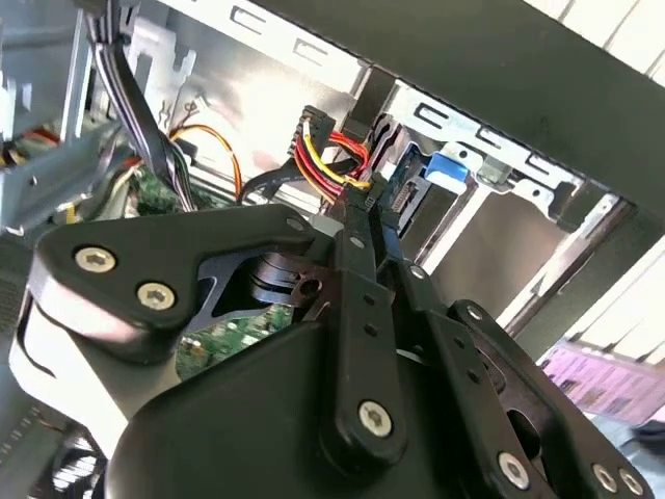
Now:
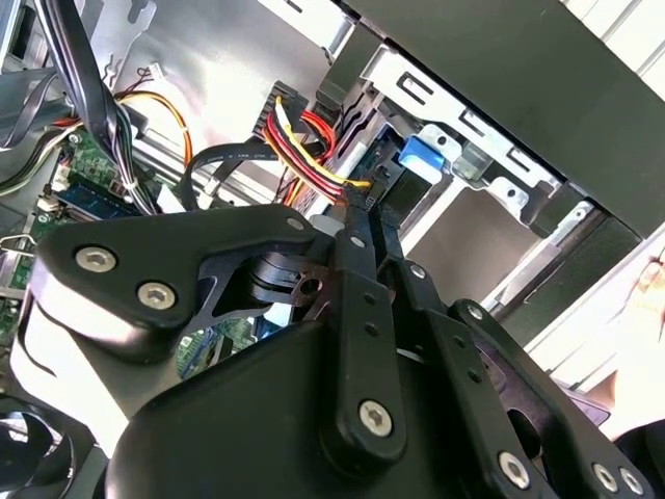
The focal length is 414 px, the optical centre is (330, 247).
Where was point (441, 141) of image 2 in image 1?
[462, 155]
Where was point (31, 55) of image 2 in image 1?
[96, 107]
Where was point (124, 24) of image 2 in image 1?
[170, 74]
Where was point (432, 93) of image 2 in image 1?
[447, 117]
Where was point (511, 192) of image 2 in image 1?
[536, 192]
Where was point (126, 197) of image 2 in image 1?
hidden
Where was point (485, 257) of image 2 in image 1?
[524, 247]
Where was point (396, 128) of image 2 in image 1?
[420, 146]
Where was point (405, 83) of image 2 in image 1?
[422, 112]
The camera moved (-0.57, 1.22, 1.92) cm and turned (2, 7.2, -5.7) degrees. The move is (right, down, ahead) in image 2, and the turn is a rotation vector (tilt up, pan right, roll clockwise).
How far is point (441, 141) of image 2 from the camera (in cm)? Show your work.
Match in image 1: (462, 155)
Lens distortion: small
Without the rotation = (462, 155) rotated by (-2, -7.2, 5.7) degrees = (413, 183)
Parallax in y = 183 - 141 = 42 px
Pixels from centre = 183 - 247 = -64 px
Depth = (focal length * move down - pixels from centre * move ahead) / parallax = (414 * 1.22 - (-64) * 1.92) / 42 = (505.08 - (-122.88)) / 42 = 627.96 / 42 = 15.0 cm
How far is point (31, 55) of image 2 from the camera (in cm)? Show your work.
Match in image 1: (96, 107)
Lens distortion: small
Without the rotation = (96, 107) rotated by (-2, -7.2, 5.7) degrees = (41, 86)
Parallax in y = 86 - 55 = 31 px
Pixels from centre = 86 - 247 = -161 px
Depth = (focal length * move down - pixels from centre * move ahead) / parallax = (414 * 1.22 - (-161) * 1.92) / 31 = (505.08 - (-309.12)) / 31 = 814.2 / 31 = 26.3 cm
